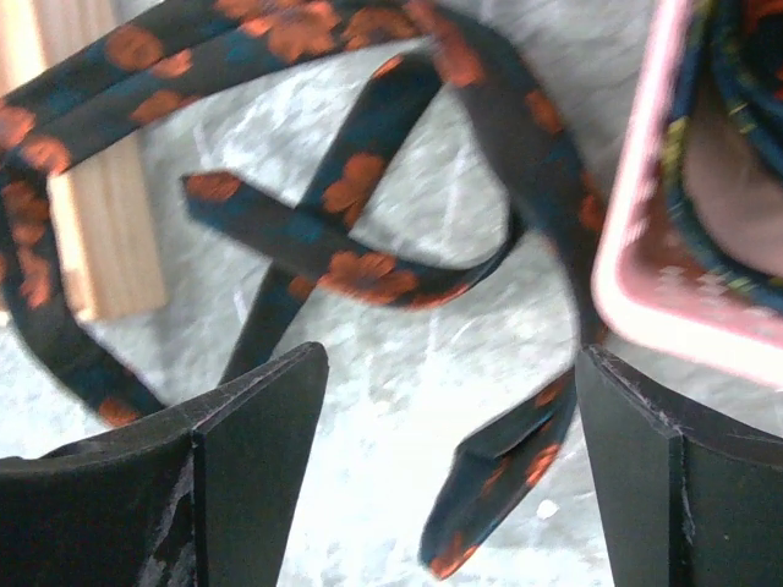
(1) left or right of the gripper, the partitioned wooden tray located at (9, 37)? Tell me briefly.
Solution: Should be left.
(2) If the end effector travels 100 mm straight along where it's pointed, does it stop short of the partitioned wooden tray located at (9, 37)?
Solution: Yes
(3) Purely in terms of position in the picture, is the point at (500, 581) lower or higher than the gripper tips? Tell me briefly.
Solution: In the picture, the point at (500, 581) appears lower than the gripper tips.
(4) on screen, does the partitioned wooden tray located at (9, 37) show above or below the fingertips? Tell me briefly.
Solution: The partitioned wooden tray located at (9, 37) appears above the fingertips in the shot.
